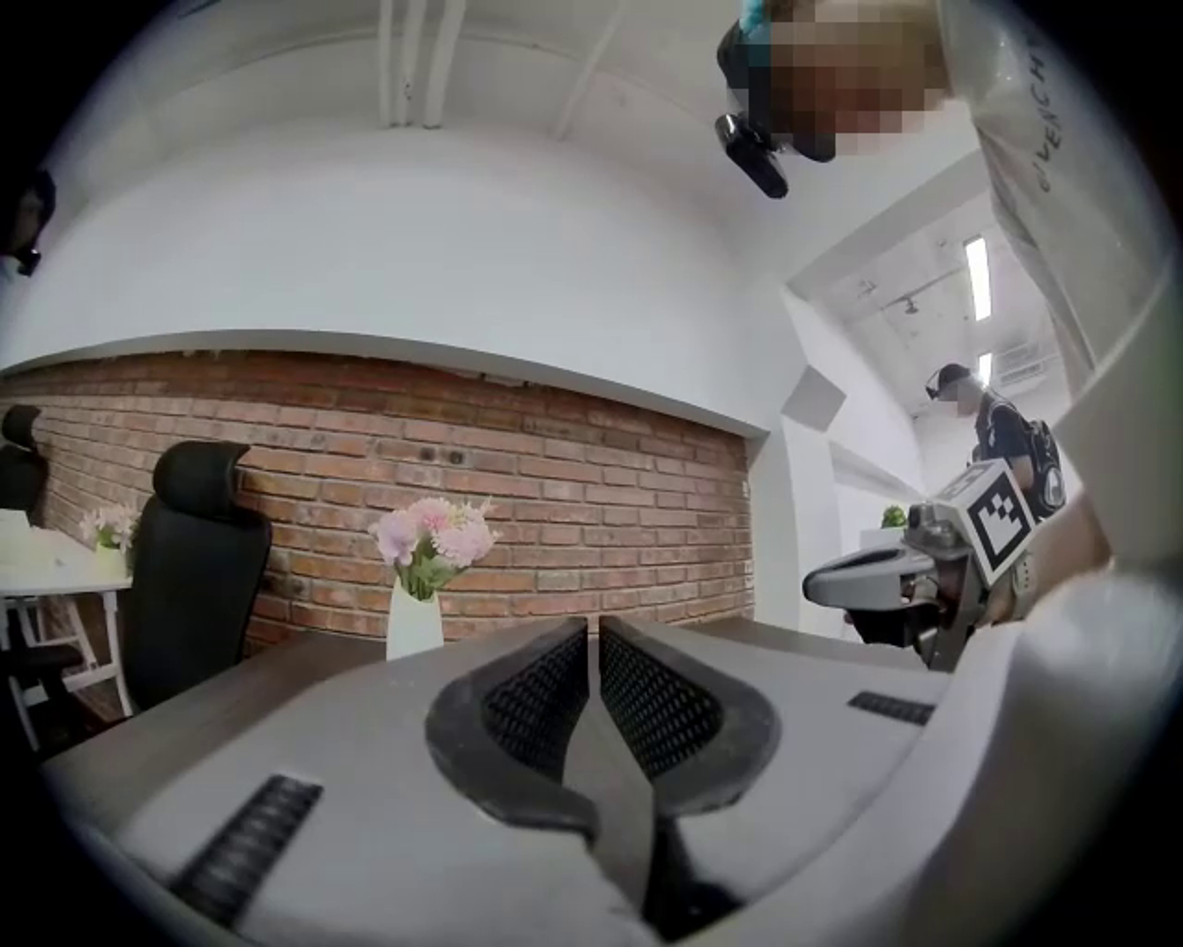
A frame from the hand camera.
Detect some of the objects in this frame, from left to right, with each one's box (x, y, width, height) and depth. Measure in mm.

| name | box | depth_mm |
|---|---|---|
| pink flower bouquet | [370, 498, 129, 103] | 269 |
| white vase | [386, 579, 58, 81] | 285 |

